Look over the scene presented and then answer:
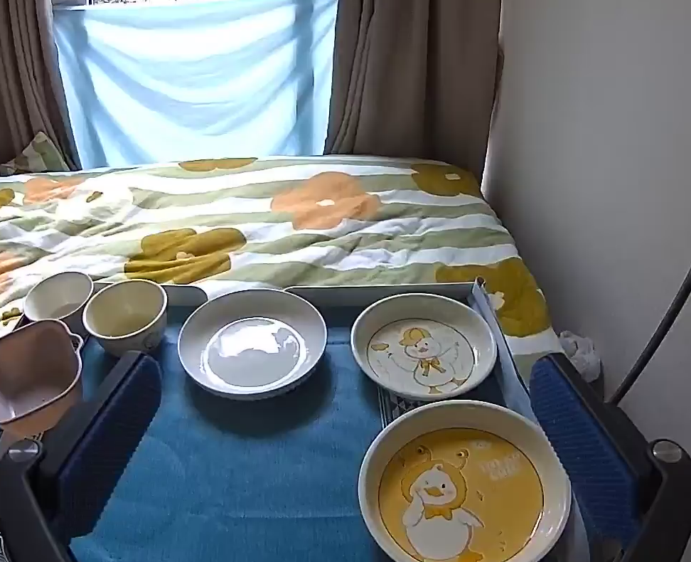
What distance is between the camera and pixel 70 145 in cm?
156.5

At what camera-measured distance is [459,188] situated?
127.4 cm

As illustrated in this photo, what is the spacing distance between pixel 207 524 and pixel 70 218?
108.7 cm

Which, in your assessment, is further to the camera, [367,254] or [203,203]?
[203,203]

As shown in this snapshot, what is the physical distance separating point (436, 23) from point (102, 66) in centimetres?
132.8

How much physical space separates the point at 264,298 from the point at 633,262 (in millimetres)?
699

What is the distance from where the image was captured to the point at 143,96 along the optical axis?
1516 mm

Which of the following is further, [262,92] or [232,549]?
[262,92]

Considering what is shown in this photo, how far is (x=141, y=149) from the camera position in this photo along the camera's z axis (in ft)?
5.390

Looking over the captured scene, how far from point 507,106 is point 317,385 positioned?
1.193m

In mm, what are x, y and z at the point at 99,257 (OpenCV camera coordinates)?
(-615, -43, 969)

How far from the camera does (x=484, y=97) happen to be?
1.383 metres

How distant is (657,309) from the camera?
658 millimetres

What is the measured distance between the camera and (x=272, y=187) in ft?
4.114

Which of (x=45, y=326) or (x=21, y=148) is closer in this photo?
(x=45, y=326)

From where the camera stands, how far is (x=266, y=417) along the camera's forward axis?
1.501ft

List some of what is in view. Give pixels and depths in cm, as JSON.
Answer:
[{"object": "white duck plate", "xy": [425, 345], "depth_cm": 54.0}, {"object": "round yellow duck plate", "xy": [464, 491], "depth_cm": 37.1}]

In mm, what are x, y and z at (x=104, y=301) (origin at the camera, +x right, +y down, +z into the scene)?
(-322, 35, 523)
